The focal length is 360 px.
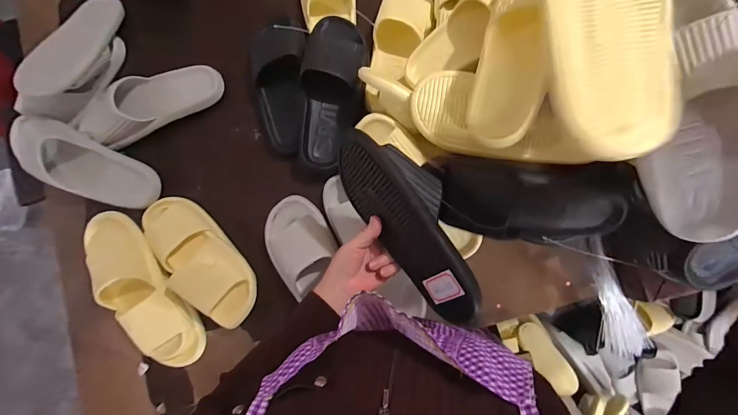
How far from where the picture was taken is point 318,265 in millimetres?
580

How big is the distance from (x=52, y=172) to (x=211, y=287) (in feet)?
1.176

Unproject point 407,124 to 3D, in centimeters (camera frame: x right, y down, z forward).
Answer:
(6.0, -12.9, 55.9)

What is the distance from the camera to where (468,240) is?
0.578m

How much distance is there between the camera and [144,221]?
25.65 inches

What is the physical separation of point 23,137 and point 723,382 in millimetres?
1012

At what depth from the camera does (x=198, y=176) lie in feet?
2.210

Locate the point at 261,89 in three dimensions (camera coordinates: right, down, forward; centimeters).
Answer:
(-19.8, -21.8, 66.2)

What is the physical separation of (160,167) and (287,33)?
13.46 inches

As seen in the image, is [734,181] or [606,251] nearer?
[734,181]

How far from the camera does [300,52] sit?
623mm

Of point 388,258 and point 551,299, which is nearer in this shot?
point 388,258

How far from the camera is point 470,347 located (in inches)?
12.31

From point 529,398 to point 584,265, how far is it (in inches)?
16.92

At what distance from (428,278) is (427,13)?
47.4cm

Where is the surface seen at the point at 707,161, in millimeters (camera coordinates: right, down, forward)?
(353, -48, 374)

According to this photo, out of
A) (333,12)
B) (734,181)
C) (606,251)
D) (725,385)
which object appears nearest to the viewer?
(725,385)

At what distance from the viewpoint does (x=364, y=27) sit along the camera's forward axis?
66.7 centimetres

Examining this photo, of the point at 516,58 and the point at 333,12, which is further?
the point at 333,12

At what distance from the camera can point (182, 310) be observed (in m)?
0.607

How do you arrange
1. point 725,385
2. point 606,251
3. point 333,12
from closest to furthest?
point 725,385 → point 606,251 → point 333,12

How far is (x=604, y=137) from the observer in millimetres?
309

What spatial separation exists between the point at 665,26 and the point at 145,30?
0.848 meters
